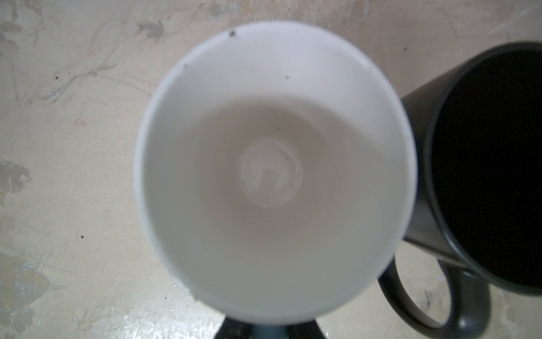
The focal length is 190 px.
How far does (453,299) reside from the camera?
0.085 m

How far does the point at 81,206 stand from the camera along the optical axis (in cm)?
15.6

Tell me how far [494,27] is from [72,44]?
14.36 inches

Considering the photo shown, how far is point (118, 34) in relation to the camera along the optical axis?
0.529 feet

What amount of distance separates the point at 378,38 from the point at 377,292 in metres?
0.201

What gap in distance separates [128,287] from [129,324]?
2.8cm

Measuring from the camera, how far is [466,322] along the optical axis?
0.272ft

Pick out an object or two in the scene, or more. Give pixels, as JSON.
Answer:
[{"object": "black mug", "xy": [486, 164]}]

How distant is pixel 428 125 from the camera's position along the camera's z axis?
0.209 feet

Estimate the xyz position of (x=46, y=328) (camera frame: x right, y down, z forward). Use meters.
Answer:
(-0.179, 0.118, 0.153)

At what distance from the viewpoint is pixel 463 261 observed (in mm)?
63

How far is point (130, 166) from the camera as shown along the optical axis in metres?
0.158

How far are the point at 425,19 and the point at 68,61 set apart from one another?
0.308 meters

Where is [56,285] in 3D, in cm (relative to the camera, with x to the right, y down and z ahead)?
(-17.3, 8.8, 15.4)

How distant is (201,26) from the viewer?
163 millimetres
